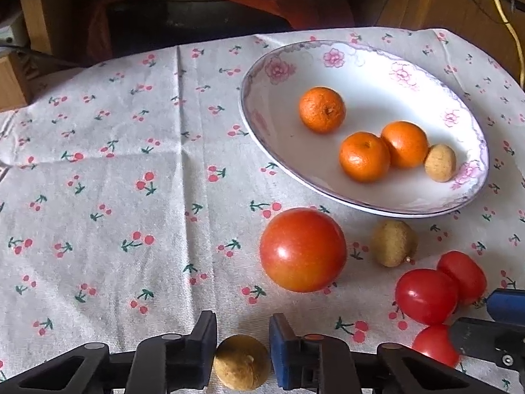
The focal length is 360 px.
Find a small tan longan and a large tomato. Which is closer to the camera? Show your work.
Small tan longan: at (241, 362), depth ≈ 14.0 cm
Large tomato: at (303, 250), depth ≈ 16.2 cm
Depths: 14.0 < 16.2
Answer: small tan longan
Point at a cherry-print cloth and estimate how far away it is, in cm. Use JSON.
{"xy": [103, 203], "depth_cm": 21.3}
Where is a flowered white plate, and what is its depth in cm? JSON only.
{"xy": [253, 76], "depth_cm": 23.6}
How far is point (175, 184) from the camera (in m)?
0.223
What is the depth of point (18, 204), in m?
0.208
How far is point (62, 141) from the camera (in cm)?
24.0
